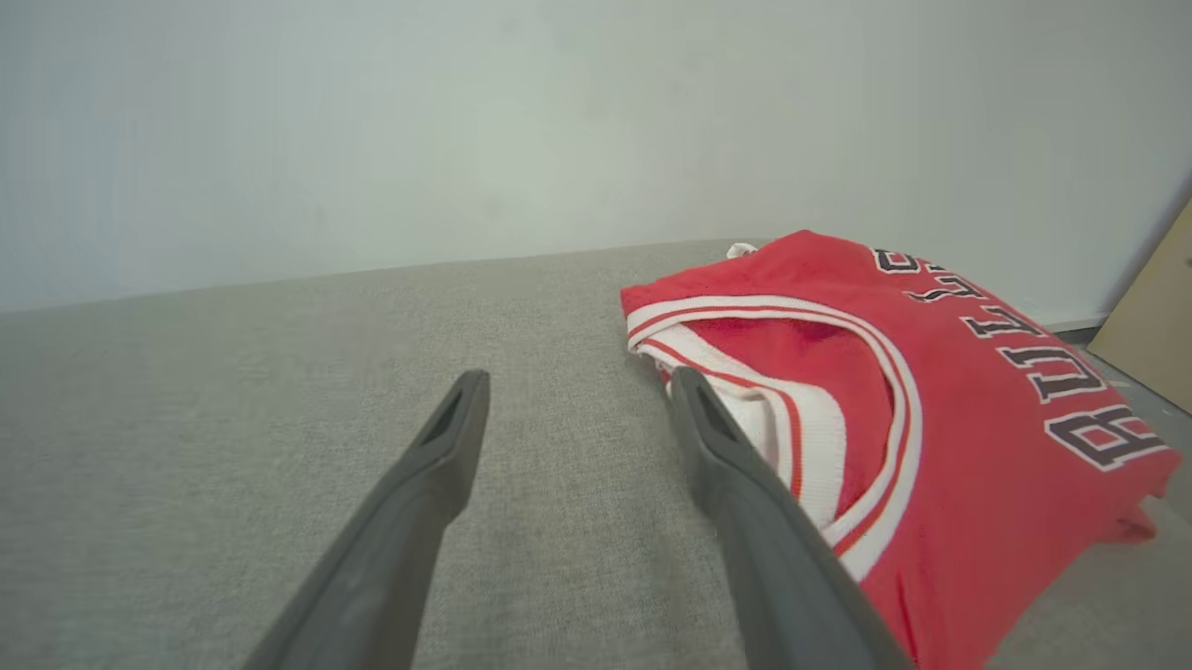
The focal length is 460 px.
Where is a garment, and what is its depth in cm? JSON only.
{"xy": [966, 459], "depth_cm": 15.6}
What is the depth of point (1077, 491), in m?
0.160
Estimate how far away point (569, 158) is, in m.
0.504
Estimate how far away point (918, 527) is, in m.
0.140
